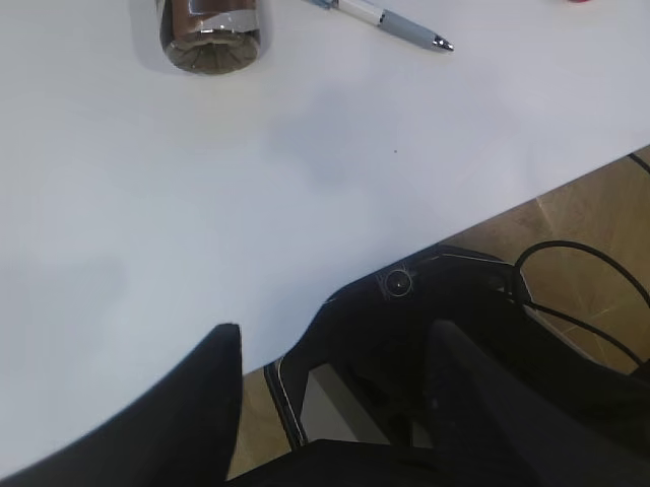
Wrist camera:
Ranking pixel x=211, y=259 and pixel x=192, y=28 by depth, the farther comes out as pixel x=211, y=259.
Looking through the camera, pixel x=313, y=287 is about 33.2 cm away.
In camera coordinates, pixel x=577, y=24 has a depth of 37.7 cm.
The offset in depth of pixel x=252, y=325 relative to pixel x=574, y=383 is -21.2 cm.
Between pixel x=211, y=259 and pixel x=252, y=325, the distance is 5.0 cm.
